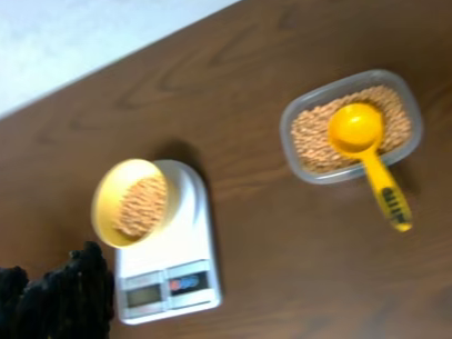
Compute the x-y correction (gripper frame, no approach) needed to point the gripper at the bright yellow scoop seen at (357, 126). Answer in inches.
Right: 3.8 inches, then down: 3.9 inches.
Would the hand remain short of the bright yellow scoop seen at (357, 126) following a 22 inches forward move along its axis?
No.
